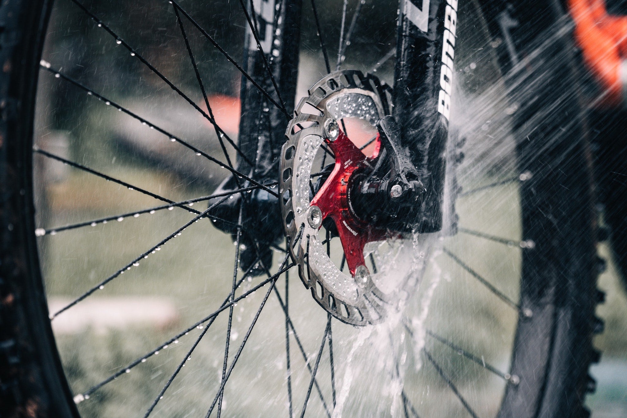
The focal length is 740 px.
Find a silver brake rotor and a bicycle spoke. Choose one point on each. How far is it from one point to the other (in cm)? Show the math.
Silver brake rotor: at (307, 220), depth ≈ 55.1 cm
Bicycle spoke: at (157, 128), depth ≈ 57.1 cm
Offset across the image ≈ 13.7 cm
Depth offset = 57.1 - 55.1 = 2.0 cm
Distance = √(offset across the image² + depth offset²) = √(13.7² + 2.0²) = 13.8 cm
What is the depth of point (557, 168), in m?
0.72
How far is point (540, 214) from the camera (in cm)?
73.1
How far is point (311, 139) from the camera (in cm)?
55.4
